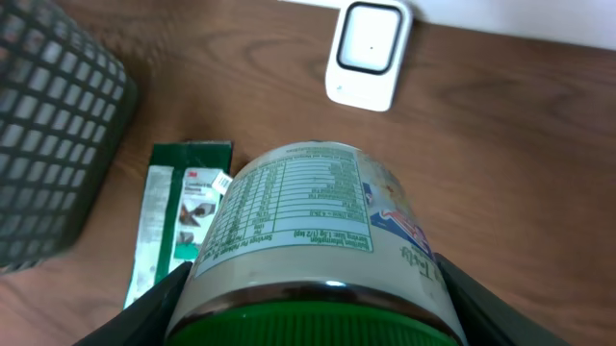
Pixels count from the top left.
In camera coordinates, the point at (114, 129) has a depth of 490 millimeters.
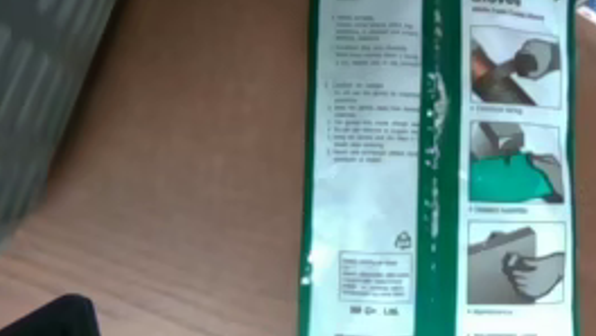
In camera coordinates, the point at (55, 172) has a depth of 360 millimeters.
